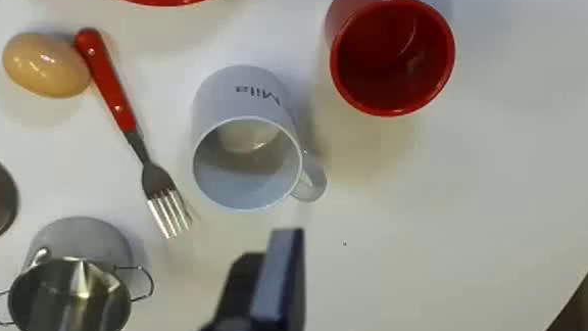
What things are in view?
An egg, a fork with a red handle, a pale mug, a red cup, a metal pot and parts of other items are on a white surface.
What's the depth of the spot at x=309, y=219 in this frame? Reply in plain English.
The distance between the camera and the spot at x=309, y=219 comes out to 27.0 inches.
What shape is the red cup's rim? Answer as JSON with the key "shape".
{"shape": "round"}
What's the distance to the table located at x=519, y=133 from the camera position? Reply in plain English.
From the lens, the table located at x=519, y=133 is about 25.9 inches away.
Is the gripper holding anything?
No, the gripper doesn't appear to be holding anything.
